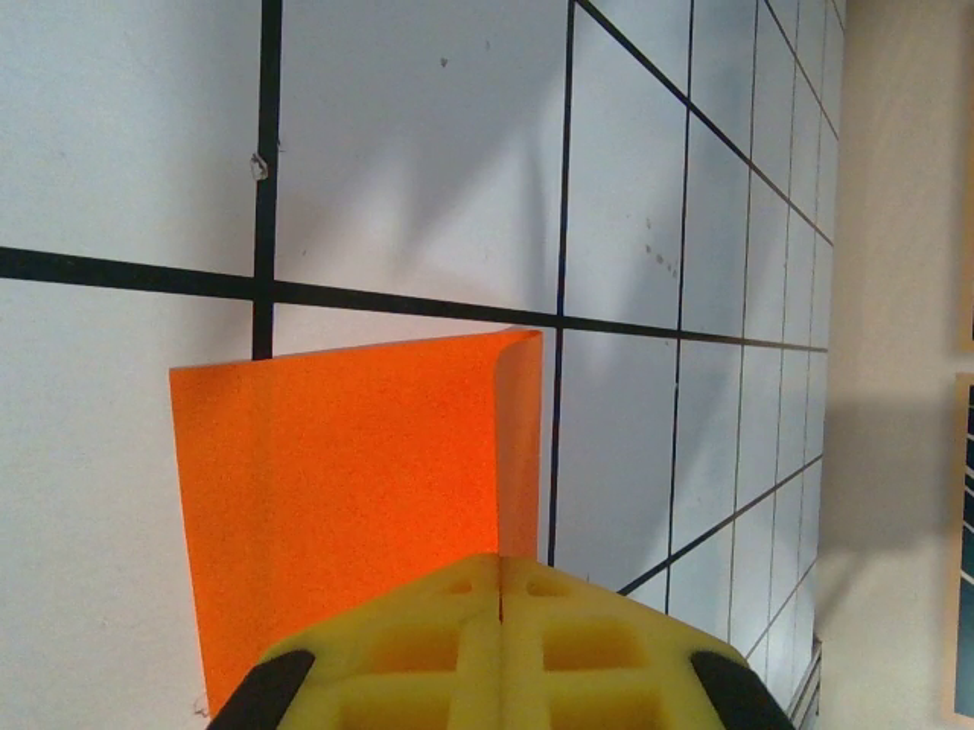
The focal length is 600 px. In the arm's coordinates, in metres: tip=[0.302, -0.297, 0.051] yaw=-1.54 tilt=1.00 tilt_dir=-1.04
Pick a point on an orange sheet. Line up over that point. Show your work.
Orange sheet: pixel (343, 472)
Going straight down, the gripper lands at: (334, 540)
Offset right in the image: about 0.002 m
Offset up in the image: about 0.013 m
Image right, in the arm's axes = (cos(yaw), sin(yaw)) = (cos(-1.54), sin(-1.54)) = (0.031, -1.000)
Image up, in the arm's axes = (-sin(yaw), cos(yaw)) = (1.000, 0.031)
Move = offset right * image right + offset up * image up = 0.002 * (0.031, -1.000) + 0.013 * (1.000, 0.031) = (0.013, -0.002) m
Goal = tip + move = (0.302, -0.297) + (0.013, -0.002) = (0.315, -0.299) m
Distance to move = sqrt(0.013^2 + (-0.002)^2) = 0.013 m
Lined up before moving (within 0.02 m)? 0.013 < 0.02, so yes
